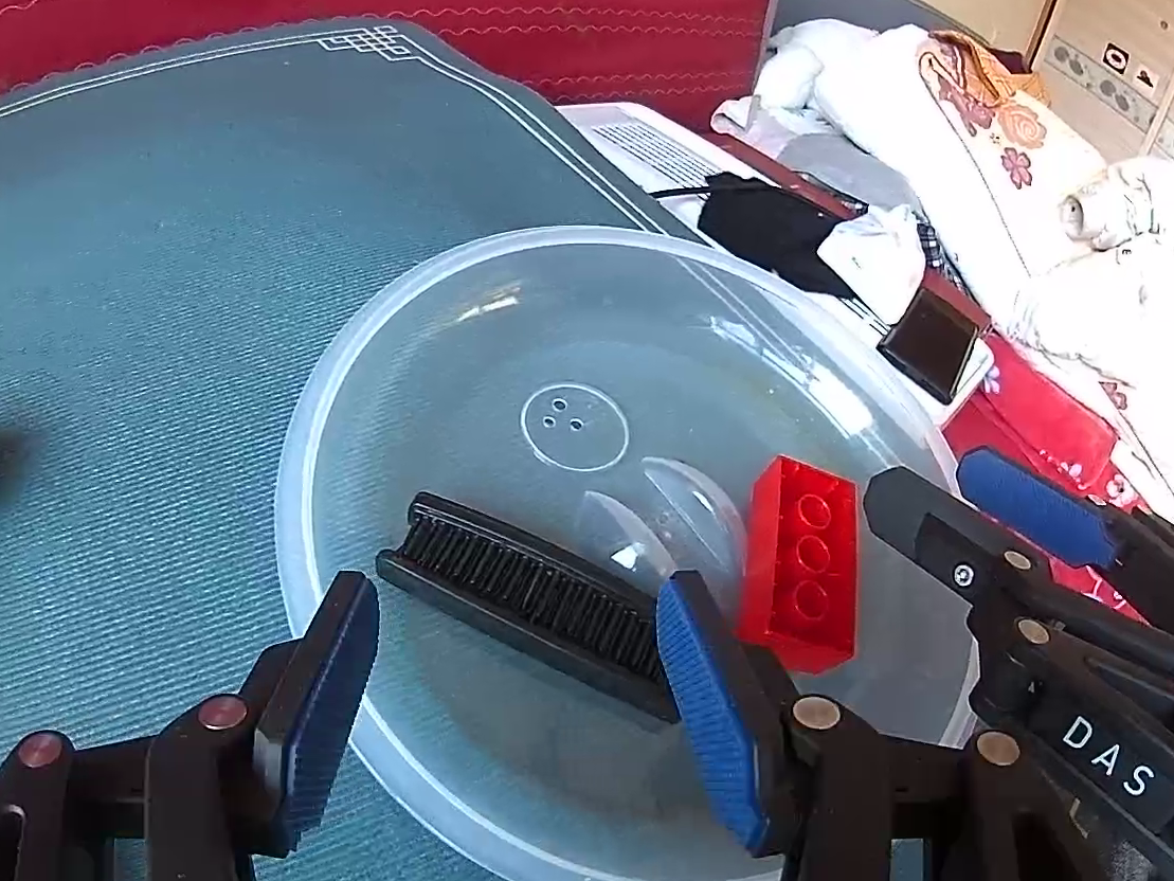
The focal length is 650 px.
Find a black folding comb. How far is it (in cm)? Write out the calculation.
Location: (461, 560)
Edge pixels: (521, 650), (570, 553)
Apparent size = sqrt((570 - 521)^2 + (650 - 553)^2) = 109 px
Physical size ≈ 2.9 cm
Distance = focal length * physical size / apparent size = 650 * 2.9 / 109 = 17.3 cm
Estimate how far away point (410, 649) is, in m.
0.165
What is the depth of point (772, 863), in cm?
11.5
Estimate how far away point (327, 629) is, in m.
0.096
